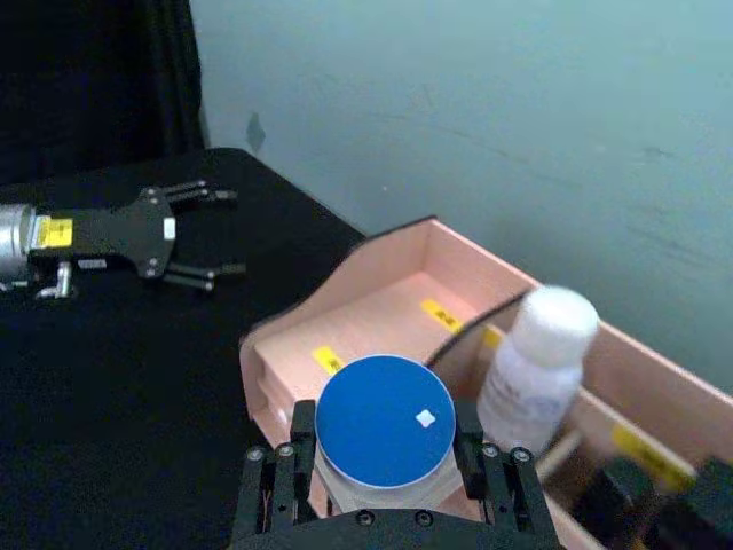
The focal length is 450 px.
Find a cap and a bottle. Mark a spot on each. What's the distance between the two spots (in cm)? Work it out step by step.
Cap: at (556, 325), depth ≈ 20.5 cm
Bottle: at (530, 386), depth ≈ 22.2 cm
Gap in the image plane ≈ 3.2 cm
Depth gap = 22.2 - 20.5 = 1.7 cm
Straight-line distance = √(gap in the image plane² + depth gap²) = √(3.2² + 1.7²) = 3.6 cm
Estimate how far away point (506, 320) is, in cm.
31.3
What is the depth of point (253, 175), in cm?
75.4
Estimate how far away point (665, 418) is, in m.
0.276
